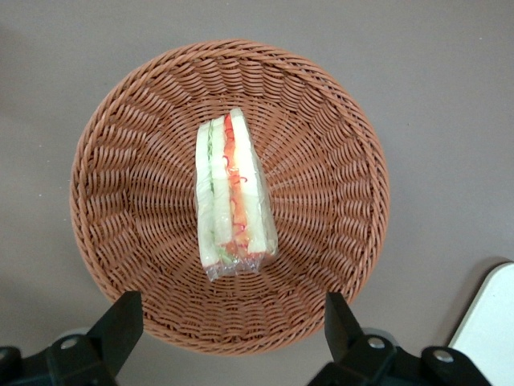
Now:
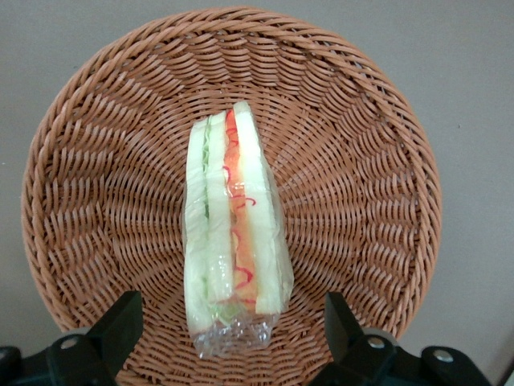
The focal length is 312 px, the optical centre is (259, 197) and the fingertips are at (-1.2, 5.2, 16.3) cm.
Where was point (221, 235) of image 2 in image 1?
[222, 201]
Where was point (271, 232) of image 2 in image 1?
[258, 198]
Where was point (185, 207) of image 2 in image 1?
[195, 186]
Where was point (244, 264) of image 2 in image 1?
[240, 220]
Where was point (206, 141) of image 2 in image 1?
[209, 139]
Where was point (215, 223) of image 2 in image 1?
[218, 194]
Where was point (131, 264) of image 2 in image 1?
[150, 239]
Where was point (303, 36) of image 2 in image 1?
[280, 59]
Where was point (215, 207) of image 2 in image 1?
[218, 183]
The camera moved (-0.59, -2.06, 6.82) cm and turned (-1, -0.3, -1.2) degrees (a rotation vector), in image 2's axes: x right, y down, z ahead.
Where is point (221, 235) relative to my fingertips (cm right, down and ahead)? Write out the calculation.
Same point in image 1: (222, 201)
Lens distortion: small
With the camera's turn undone = (222, 201) rotated by (1, 0.3, 1.2) degrees = (224, 195)
Parallax in y = 195 - 235 = -40 px
Pixels from centre = 195 - 197 = -2 px
Depth = (focal length * move down - pixels from centre * move ahead) / parallax = (312 * (-2.06) - (-2) * 6.82) / (-40) = (-642.72 - (-13.64)) / (-40) = -629.08 / (-40) = 15.7 cm
Right of the camera = (x - centre x) * depth / focal length = (221 - 259) * 15.7 / 312 = -1.9 cm
Down from the camera = (y - centre y) * depth / focal length = (235 - 197) * 15.7 / 312 = 1.9 cm
Offset = (right, down, depth) - fingertips = (-1.9, 1.9, 15.7) - (-1.2, 5.2, 16.3) = (-0.7, -3.3, -0.6) cm
Would closing now pinch that exact spot? no
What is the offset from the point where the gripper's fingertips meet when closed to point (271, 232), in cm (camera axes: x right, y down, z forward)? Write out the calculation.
Same point in image 1: (258, 198)
Lens distortion: small
With the camera's turn undone = (258, 198) rotated by (1, 0.3, 1.2) degrees = (260, 193)
Parallax in y = 193 - 232 = -39 px
Pixels from centre = 193 - 197 = -4 px
Depth = (focal length * move down - pixels from centre * move ahead) / parallax = (312 * (-2.06) - (-4) * 6.82) / (-39) = (-642.72 - (-27.28)) / (-39) = -615.44 / (-39) = 15.8 cm
Right of the camera = (x - centre x) * depth / focal length = (271 - 259) * 15.8 / 312 = 0.6 cm
Down from the camera = (y - centre y) * depth / focal length = (232 - 197) * 15.8 / 312 = 1.8 cm
Offset = (right, down, depth) - fingertips = (0.6, 1.8, 15.8) - (-1.2, 5.2, 16.3) = (1.8, -3.4, -0.5) cm
Would closing now pinch that exact spot? no
